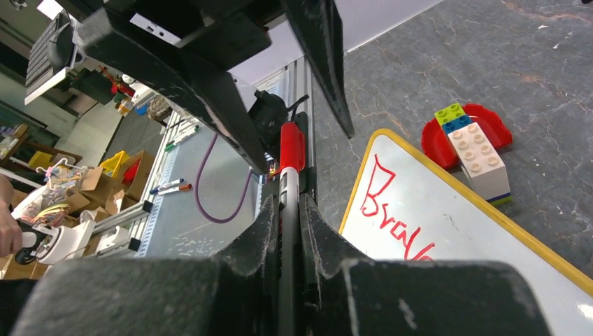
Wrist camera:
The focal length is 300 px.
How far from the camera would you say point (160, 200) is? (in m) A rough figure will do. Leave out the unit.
0.81
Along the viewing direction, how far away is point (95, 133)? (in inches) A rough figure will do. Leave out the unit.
178
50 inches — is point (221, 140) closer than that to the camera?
yes
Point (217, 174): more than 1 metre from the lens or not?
no
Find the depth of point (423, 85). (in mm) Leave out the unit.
500
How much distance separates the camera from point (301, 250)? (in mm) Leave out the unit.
114
